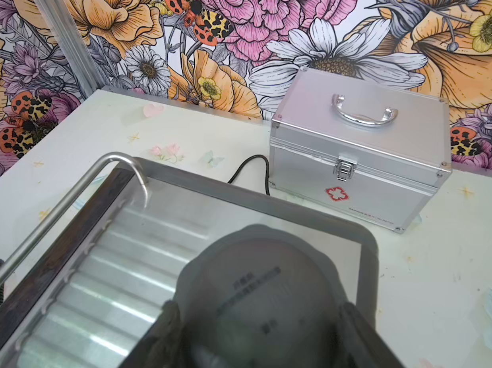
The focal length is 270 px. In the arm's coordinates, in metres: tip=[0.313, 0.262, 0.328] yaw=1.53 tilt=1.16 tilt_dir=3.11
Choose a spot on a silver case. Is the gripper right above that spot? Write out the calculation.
Silver case: pixel (398, 156)
Where the gripper would land: (261, 315)
Offset right in the image ≈ 0.186 m
Offset up in the image ≈ 0.227 m
Image right, in the arm's axes = (cos(yaw), sin(yaw)) = (cos(1.53), sin(1.53)) = (0.041, 0.999)
Image up, in the arm's axes = (-sin(yaw), cos(yaw)) = (-0.999, 0.041)
Move = offset right × image right + offset up × image up = 0.186 × (0.041, 0.999) + 0.227 × (-0.999, 0.041) = (-0.219, 0.195) m
Target = tip + move = (0.313, 0.262) + (-0.219, 0.195) = (0.094, 0.457) m
Length of the move = √((-0.219)² + 0.195²) = 0.293 m
Lined up (within 0.02 m)? 0.293 ≥ 0.02, so no
